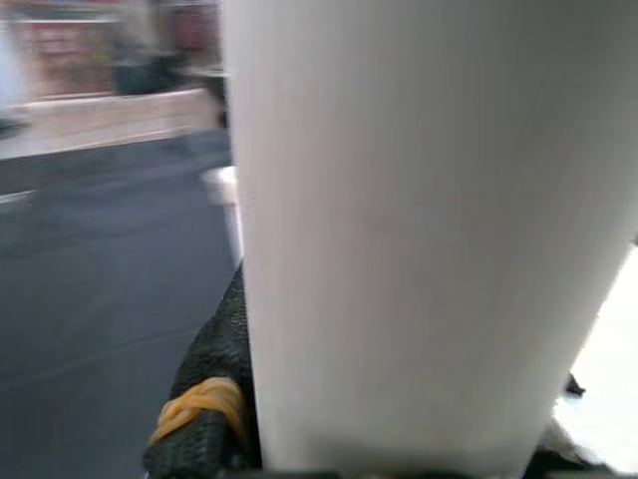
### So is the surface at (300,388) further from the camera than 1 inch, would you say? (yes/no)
yes

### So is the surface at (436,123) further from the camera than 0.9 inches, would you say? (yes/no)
yes

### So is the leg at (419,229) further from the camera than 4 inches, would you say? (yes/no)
no

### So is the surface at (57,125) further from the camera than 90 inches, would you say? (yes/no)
no

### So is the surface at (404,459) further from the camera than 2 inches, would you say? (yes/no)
yes

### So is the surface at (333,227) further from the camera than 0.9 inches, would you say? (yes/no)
yes

